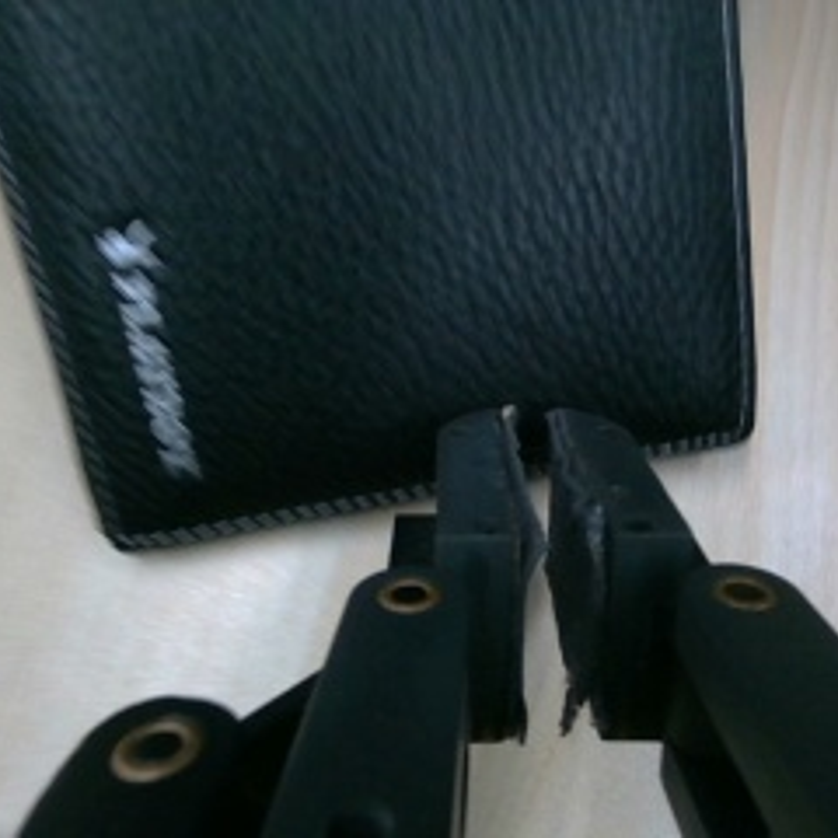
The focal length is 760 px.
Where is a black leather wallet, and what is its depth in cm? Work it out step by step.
Pixel: (378, 207)
Edge pixels: (28, 275), (746, 239)
Size in the image = sqrt((746 - 28)**2 + (275 - 239)**2) = 719 px
Real size ~ 11.2 cm
Depth = focal length * real size / size in the image = 760 * 11.2 / 719 = 11.8 cm
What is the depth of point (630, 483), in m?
0.082
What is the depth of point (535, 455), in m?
0.105
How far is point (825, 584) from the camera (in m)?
0.120
